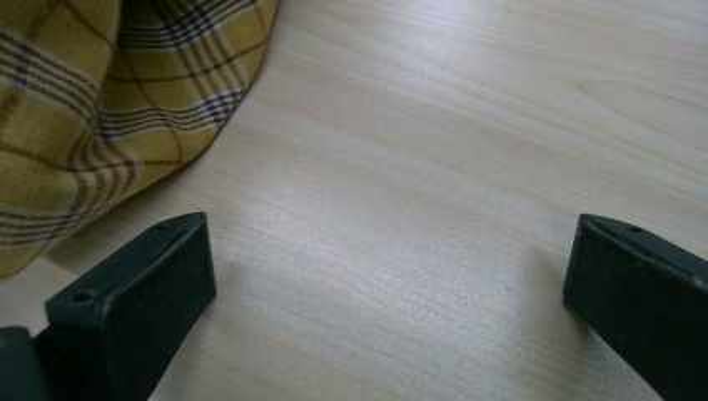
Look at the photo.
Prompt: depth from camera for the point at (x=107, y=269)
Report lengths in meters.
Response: 0.062 meters

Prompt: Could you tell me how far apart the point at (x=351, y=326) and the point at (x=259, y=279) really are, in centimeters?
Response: 2.8 centimeters

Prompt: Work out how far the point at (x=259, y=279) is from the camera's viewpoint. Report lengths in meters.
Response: 0.099 meters

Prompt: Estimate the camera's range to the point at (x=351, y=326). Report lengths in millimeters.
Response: 94 millimeters

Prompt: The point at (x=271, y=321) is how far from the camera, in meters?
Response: 0.095 meters

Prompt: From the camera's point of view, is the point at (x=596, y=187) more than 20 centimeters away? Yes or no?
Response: no

